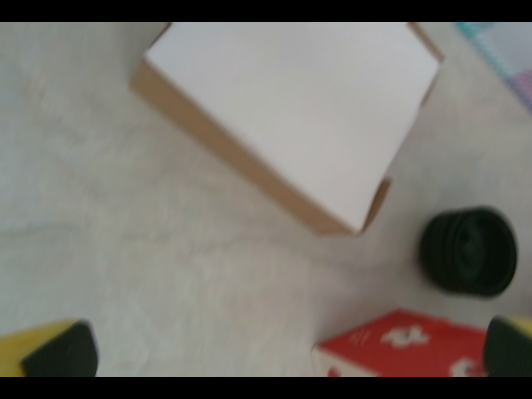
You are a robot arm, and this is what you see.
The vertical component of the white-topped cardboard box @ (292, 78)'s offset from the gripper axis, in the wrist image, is 1.7 cm up.
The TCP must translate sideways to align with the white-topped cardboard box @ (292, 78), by 0.5 cm to the right.
